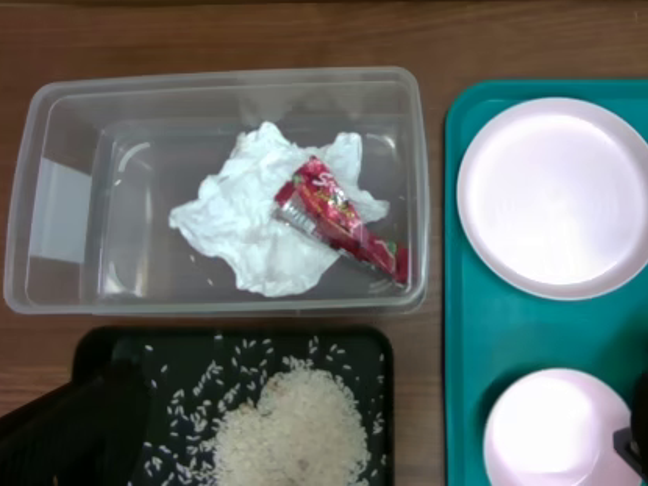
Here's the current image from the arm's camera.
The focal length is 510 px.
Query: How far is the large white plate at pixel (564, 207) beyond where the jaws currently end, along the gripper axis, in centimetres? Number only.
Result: 35.2
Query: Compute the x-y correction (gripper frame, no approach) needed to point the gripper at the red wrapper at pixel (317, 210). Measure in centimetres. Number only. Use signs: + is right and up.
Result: [-6.4, -11.9]
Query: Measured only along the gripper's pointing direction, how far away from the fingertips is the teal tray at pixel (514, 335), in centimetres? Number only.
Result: 28.3
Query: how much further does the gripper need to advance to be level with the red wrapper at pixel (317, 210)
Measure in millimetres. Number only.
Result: 311
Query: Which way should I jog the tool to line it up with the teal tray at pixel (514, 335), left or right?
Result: right
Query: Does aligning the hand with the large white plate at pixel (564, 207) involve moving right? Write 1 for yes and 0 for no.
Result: 1
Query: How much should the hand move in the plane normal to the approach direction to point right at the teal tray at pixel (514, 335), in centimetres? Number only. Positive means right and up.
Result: [10.7, -22.8]
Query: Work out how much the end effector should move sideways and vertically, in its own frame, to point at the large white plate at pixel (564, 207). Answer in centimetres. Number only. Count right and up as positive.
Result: [15.8, -13.6]
